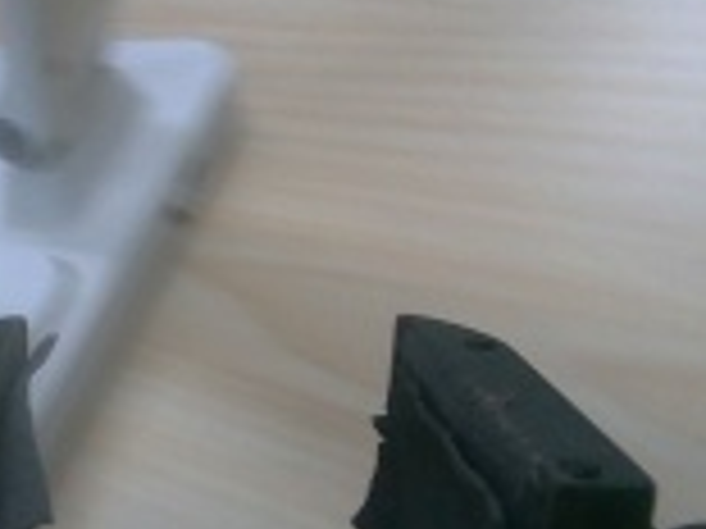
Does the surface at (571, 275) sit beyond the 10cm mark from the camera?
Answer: yep
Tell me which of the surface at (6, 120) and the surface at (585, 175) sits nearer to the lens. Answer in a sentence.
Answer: The surface at (6, 120) is closest.
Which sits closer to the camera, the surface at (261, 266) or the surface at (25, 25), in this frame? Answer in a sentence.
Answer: That's the surface at (25, 25).
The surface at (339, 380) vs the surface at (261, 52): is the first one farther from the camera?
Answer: nope
